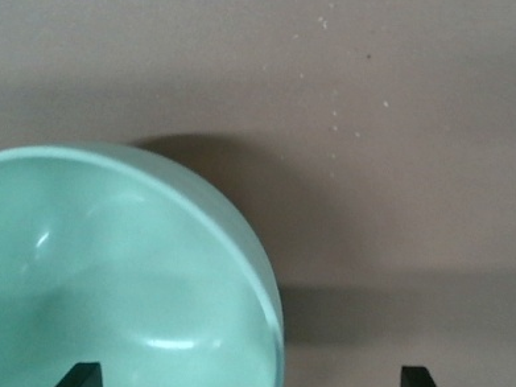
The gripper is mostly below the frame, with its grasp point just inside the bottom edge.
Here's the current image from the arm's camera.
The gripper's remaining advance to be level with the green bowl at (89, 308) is 6.3 cm.
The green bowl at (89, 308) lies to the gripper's left.
